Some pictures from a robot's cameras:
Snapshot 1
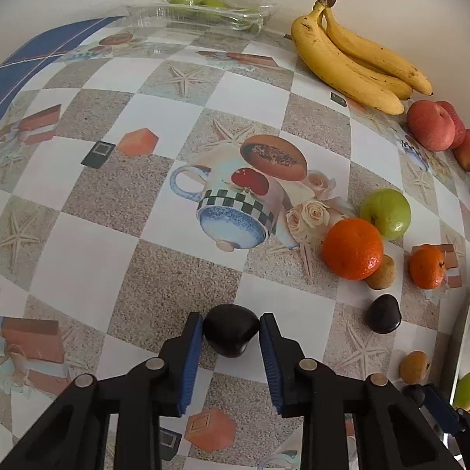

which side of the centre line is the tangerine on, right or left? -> right
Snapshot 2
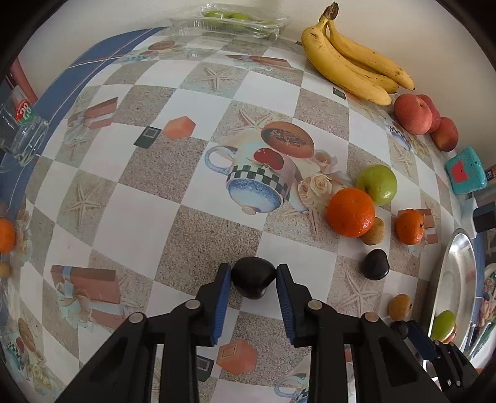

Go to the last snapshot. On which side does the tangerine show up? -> right
